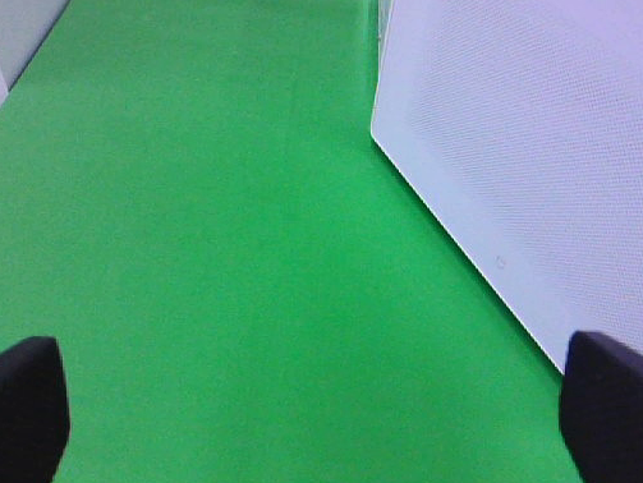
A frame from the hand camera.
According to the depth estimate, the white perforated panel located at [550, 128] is 33.9 cm from the camera.
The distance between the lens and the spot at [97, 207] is 48.9 cm.
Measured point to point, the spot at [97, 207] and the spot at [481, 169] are 28.9 cm apart.
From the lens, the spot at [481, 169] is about 40.9 cm away.
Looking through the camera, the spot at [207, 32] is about 65.0 cm away.
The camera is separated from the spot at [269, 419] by 38.6 cm.
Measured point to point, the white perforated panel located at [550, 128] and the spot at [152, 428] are 28.4 cm apart.
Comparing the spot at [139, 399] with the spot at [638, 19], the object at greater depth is the spot at [139, 399].
